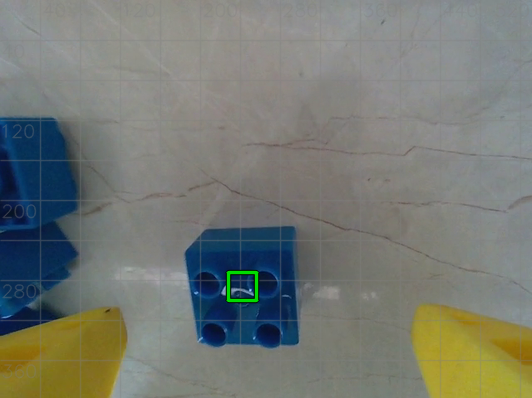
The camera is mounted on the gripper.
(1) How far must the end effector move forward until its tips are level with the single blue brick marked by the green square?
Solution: About 0.006 m
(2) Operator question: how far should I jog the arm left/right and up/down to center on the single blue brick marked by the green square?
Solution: Left 0.007 m; up 0.008 m
